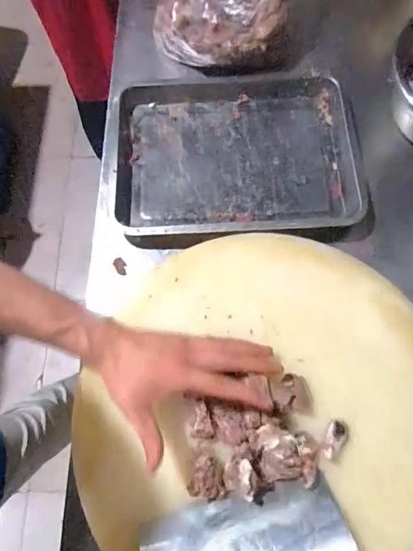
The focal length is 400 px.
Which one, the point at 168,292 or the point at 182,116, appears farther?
the point at 182,116

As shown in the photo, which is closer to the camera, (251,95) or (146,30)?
(251,95)

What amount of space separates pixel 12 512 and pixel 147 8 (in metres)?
1.44

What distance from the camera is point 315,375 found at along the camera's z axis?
1.620 ft

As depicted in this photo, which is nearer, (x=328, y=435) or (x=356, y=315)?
(x=328, y=435)

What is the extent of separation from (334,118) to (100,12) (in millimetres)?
729

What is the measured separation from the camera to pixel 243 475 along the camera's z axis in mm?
421

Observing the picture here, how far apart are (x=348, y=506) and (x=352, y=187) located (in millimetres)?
443

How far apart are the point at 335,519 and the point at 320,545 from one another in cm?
3.2

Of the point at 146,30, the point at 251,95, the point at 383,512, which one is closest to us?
the point at 383,512

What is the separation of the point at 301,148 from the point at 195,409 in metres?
0.46

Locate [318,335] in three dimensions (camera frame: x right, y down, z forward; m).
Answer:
(0.143, 0.077, 0.512)

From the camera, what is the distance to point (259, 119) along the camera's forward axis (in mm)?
694

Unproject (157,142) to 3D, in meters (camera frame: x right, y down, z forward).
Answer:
(-0.084, -0.226, 0.680)

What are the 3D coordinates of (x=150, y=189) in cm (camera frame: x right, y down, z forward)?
(-9.1, -14.1, 65.5)

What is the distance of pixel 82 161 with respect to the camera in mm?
1639

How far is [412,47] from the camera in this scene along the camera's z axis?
714mm

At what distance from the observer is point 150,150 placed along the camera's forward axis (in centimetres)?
67.5

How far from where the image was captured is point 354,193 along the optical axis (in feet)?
2.04

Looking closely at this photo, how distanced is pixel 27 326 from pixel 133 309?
0.14 metres

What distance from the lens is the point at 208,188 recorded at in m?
0.66

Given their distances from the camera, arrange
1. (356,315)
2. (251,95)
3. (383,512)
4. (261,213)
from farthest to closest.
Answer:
1. (251,95)
2. (261,213)
3. (356,315)
4. (383,512)

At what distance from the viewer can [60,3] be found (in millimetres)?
1003
